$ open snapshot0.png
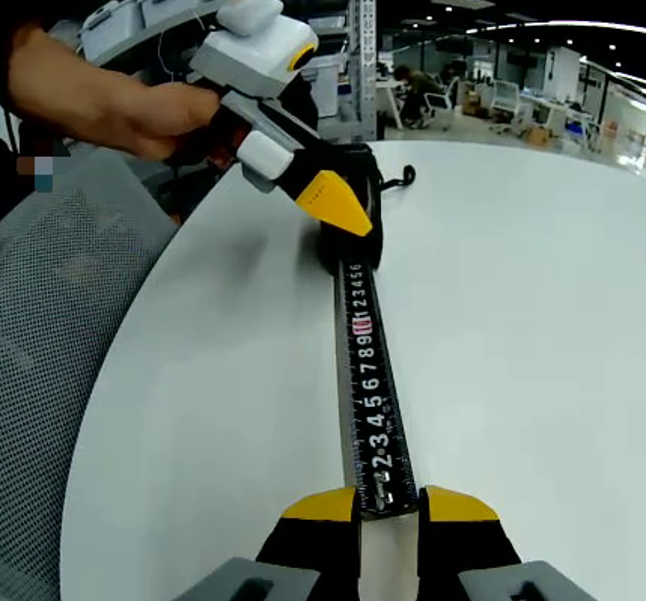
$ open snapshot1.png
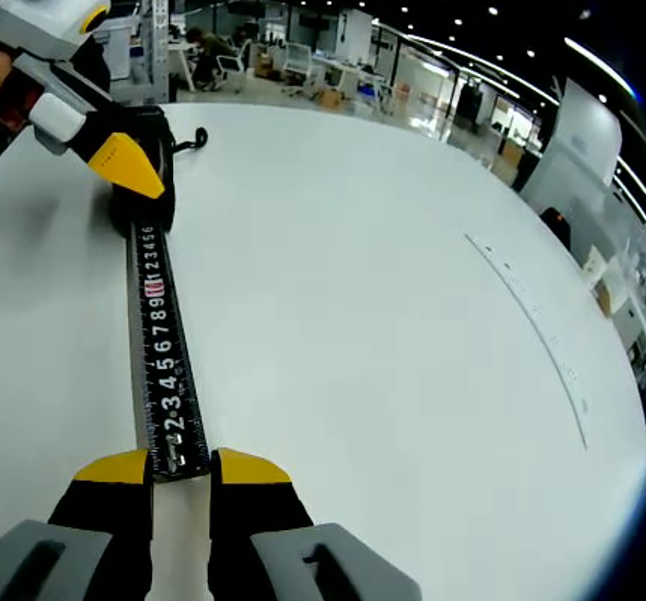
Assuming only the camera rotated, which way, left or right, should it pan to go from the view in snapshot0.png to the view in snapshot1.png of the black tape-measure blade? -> right
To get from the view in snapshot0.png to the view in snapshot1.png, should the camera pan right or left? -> right
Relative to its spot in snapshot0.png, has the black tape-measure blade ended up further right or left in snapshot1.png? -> left
